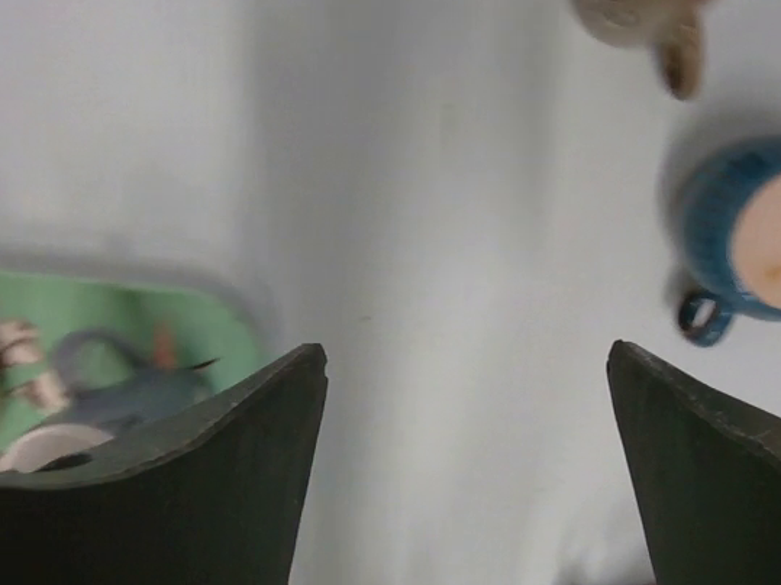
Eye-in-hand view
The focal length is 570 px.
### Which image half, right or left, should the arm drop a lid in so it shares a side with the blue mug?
Right

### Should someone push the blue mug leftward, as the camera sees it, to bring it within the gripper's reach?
Yes

